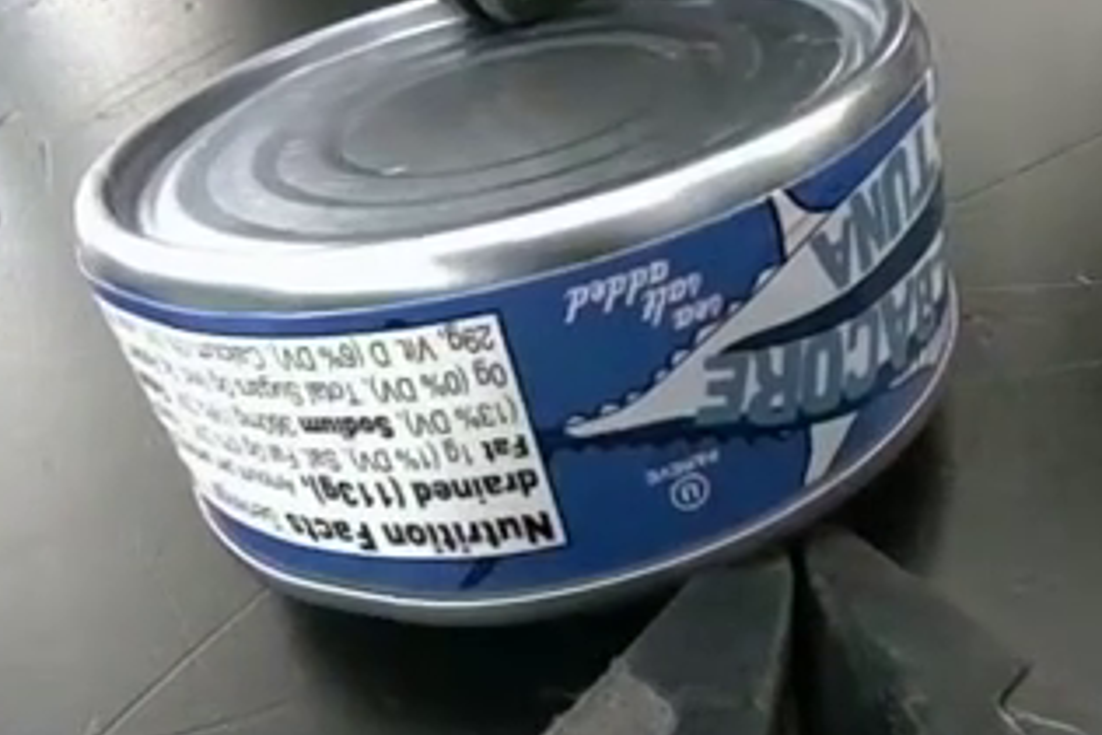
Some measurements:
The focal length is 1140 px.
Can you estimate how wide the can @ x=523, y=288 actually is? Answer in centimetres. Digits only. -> 7.3
